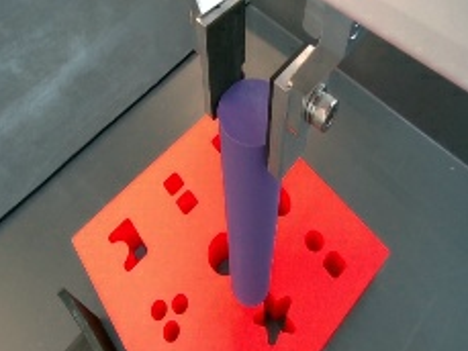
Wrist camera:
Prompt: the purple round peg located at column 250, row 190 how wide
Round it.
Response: 0.03 m

